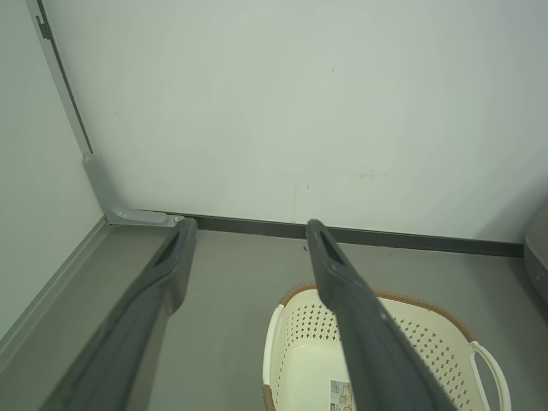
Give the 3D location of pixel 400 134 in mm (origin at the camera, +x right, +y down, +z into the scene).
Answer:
(253, -142, 584)

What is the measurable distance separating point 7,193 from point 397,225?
2.685 ft

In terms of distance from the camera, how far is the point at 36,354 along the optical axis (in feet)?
1.54

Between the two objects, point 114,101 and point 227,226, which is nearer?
point 114,101

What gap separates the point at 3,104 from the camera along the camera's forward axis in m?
0.41

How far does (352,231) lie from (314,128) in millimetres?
294

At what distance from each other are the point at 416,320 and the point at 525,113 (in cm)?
43.4

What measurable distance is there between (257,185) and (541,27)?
1.863ft

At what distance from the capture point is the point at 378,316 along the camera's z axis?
7.9 centimetres

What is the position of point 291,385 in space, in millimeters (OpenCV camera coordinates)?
(31, 312, 468)

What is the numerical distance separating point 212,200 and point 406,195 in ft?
1.53

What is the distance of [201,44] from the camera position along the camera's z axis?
511 millimetres

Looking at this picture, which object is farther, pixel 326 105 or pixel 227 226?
pixel 227 226

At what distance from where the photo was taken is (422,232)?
0.72 metres

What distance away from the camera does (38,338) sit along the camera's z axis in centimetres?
49.3

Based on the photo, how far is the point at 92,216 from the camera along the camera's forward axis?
0.65 m

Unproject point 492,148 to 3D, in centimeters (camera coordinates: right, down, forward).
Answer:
(43.4, -11.4, 58.4)

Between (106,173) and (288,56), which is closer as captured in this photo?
(288,56)

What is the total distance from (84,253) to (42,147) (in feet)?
0.90

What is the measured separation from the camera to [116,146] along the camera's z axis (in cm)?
64.2

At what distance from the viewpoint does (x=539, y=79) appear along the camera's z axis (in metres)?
0.51
